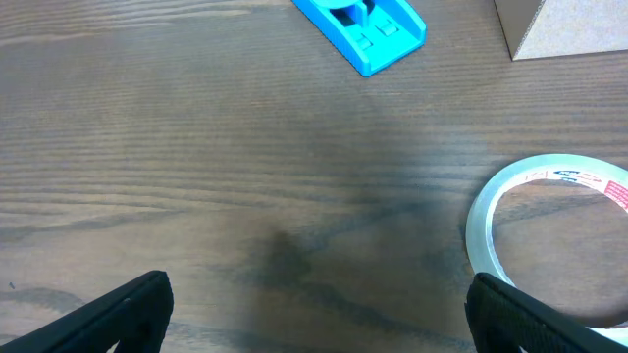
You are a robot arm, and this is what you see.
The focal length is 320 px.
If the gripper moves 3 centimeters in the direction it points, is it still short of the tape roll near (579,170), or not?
yes
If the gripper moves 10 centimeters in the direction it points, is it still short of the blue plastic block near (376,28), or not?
yes
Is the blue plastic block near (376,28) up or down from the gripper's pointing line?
up
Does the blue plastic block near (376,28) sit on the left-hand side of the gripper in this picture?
no
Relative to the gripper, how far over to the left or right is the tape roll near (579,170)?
right 13.7 centimeters
